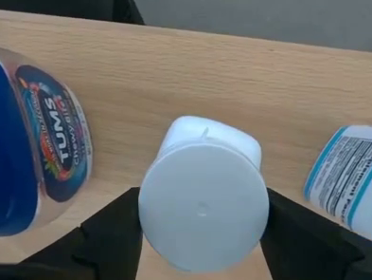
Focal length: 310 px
What's the camera's distance to the white bottle at (202, 206)?
a: 14.1 centimeters
b: 9.0 centimeters
c: 5.7 centimeters
d: 3.6 centimeters
Answer: b: 9.0 centimeters
Figure out whether pixel (186, 14) or pixel (75, 34) is nearer the camera.
a: pixel (75, 34)
b: pixel (186, 14)
Answer: a: pixel (75, 34)
Pixel (125, 158): less than 40 centimeters from camera?
a: Yes
b: No
Answer: a: Yes
what's the gap in depth from pixel (303, 216) to pixel (104, 39)
a: 46.3 centimeters
b: 101.1 centimeters
c: 9.7 centimeters
d: 21.2 centimeters
Answer: c: 9.7 centimeters
Work out how far pixel (238, 216) is from the camera's viewpoint.
a: 5.6 centimeters
b: 14.6 centimeters
c: 9.0 centimeters
d: 3.5 centimeters
Answer: c: 9.0 centimeters
Say the depth of pixel (178, 37).
a: 17.8 centimeters
b: 5.5 centimeters
c: 3.1 centimeters
d: 9.9 centimeters
Answer: a: 17.8 centimeters
